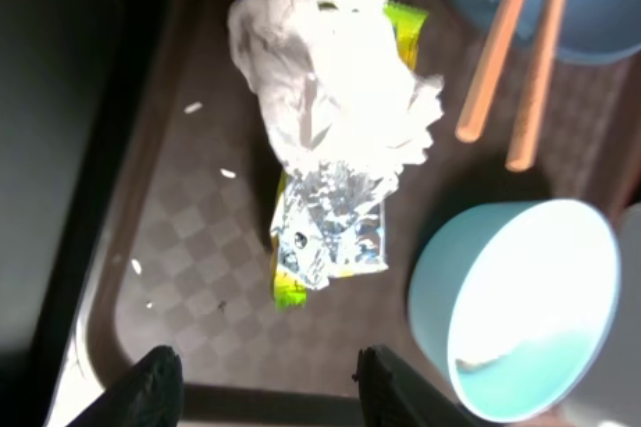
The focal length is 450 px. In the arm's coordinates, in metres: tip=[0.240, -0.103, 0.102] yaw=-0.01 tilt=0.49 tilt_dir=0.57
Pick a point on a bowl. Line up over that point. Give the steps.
Bowl: pixel (517, 271)
Spot straight below the gripper: (160, 241)
Offset right in the image ≈ 0.204 m
Offset up in the image ≈ -0.034 m
Image right, in the arm's axes = (cos(yaw), sin(yaw)) = (cos(-0.01), sin(-0.01)) = (1.000, -0.010)
Image up, in the arm's axes = (-sin(yaw), cos(yaw)) = (0.010, 1.000)
Move = offset right × image right + offset up × image up = 0.204 × (1.000, -0.010) + (-0.034) × (0.010, 1.000) = (0.204, -0.036) m
New position = tip + move = (0.240, -0.103) + (0.204, -0.036) = (0.444, -0.139) m
Distance to move = √(0.204² + (-0.036)²) = 0.207 m
Lined up already (within 0.02 m)? 0.207 ≥ 0.02, so no
